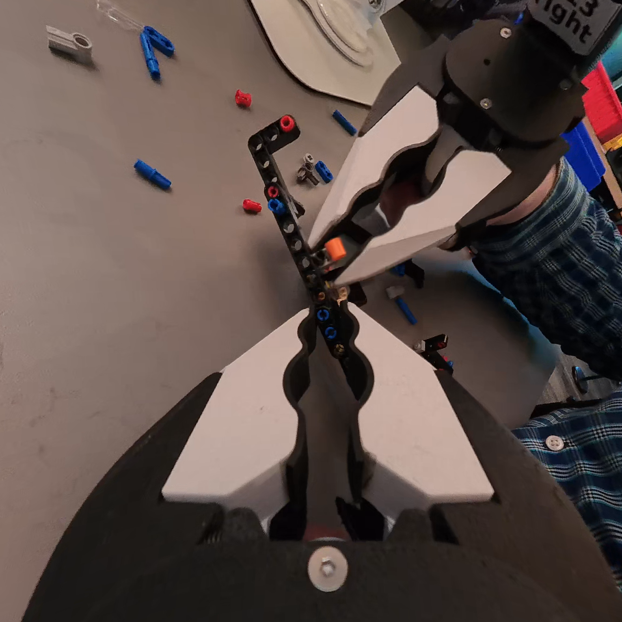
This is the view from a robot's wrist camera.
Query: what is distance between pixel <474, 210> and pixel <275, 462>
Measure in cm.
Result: 15.0 cm
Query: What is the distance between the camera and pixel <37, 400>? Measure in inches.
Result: 4.4 in
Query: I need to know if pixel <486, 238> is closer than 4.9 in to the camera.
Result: no
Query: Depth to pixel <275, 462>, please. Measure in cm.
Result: 6.7 cm
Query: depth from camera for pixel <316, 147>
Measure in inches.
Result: 10.3 in
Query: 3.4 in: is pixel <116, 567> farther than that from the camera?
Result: no
